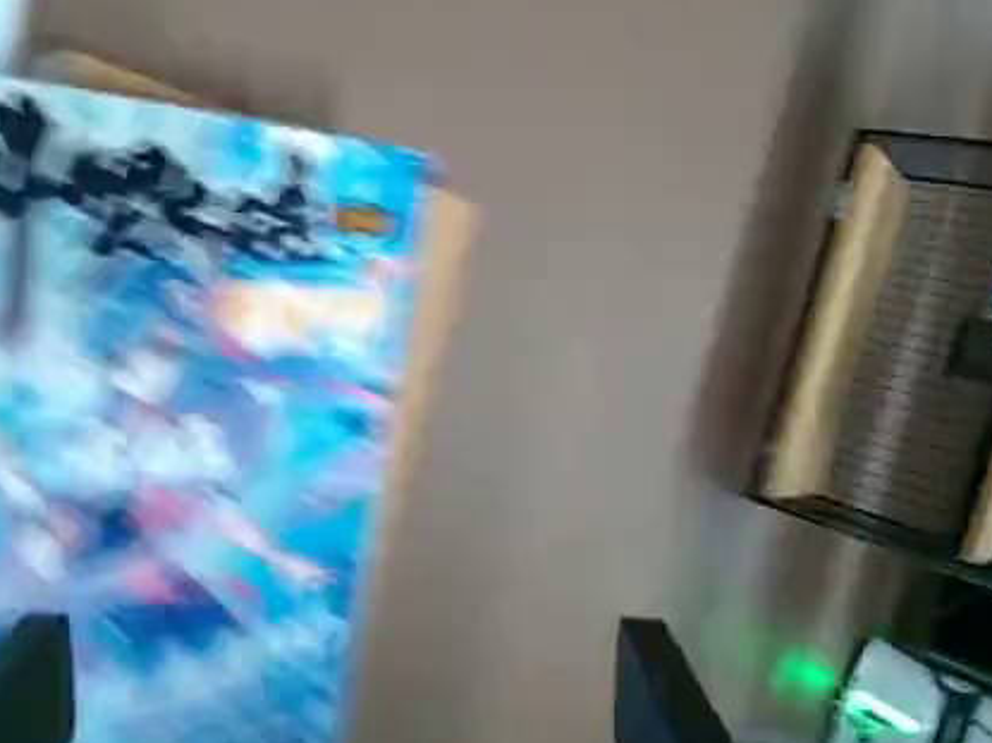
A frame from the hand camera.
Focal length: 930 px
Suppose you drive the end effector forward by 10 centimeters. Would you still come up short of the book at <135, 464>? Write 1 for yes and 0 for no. 0
